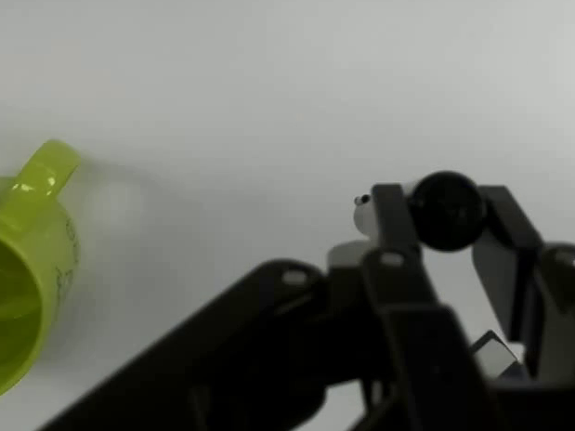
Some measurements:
Q1. How long is the handle in reality?
a) 2 inches
b) 4 inches
c) 1 inch
d) 7 inches
A1. a) 2 inches

Q2. Let me know whether the handle exceeds 0.3 inches in width.
a) Yes
b) No
A2. a) Yes

